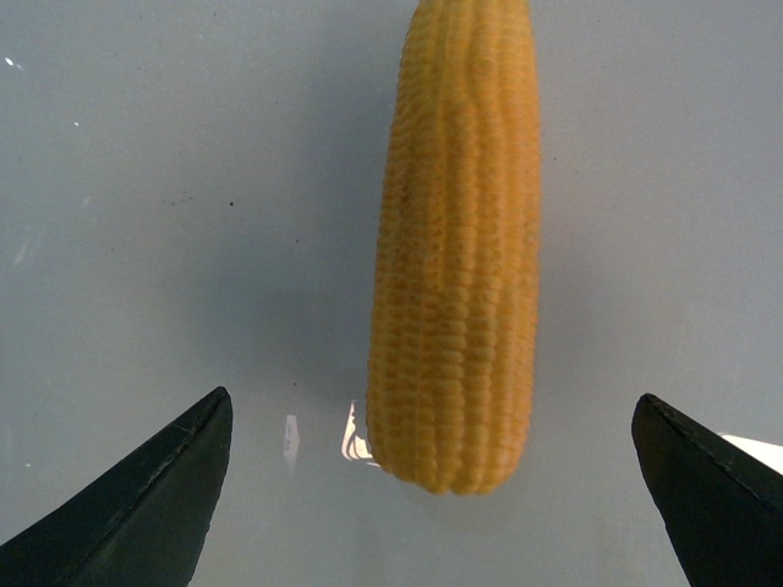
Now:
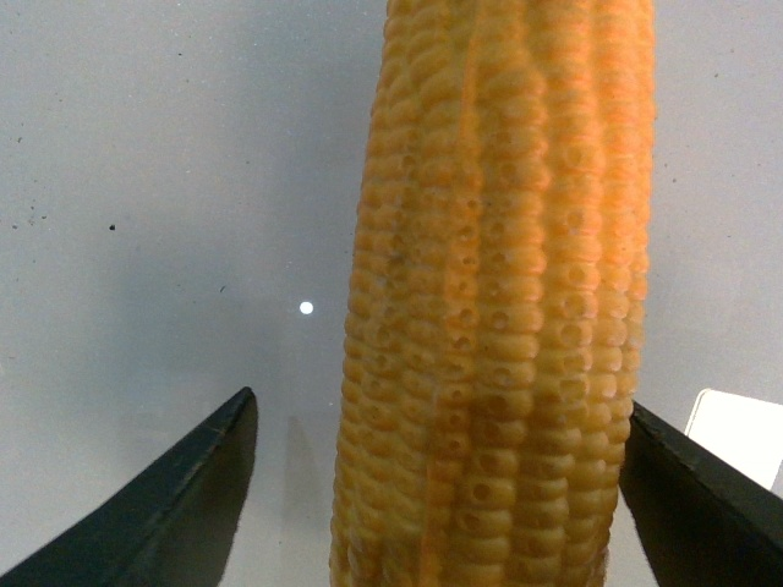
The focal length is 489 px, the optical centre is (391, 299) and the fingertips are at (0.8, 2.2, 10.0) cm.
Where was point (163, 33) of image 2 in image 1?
[257, 51]
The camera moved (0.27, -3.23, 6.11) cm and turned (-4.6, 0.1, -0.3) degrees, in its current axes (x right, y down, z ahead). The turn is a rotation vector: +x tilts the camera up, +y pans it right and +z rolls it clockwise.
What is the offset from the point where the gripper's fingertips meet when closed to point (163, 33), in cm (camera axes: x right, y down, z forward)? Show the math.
In image 1: (257, 51)
Lens distortion: small
Corrected for the turn = (257, 51) rotated by (4.6, -0.1, 0.3) degrees = (251, -1)
Shift in x = 251 - 163 = 88 px
Pixels from centre = 251 - 391 = -140 px
Depth = (focal length × move right - pixels from centre × move ahead) / shift = (489 × 0.27 - (-140) × 6.11) / 88 = (132.03 - (-855.4)) / 88 = 987.43 / 88 = 11.2 cm
Right of the camera = (x - centre x) × depth / focal length = (163 - 391) × 11.2 / 489 = -5.2 cm
Down from the camera = (y - centre y) × depth / focal length = (33 - 299) × 11.2 / 489 = -6.1 cm
Offset = (right, down, depth) - fingertips = (-5.2, -6.1, 11.2) - (0.8, 2.2, 10.0) = (-6.0, -8.3, 1.2) cm
Between the fingers? no
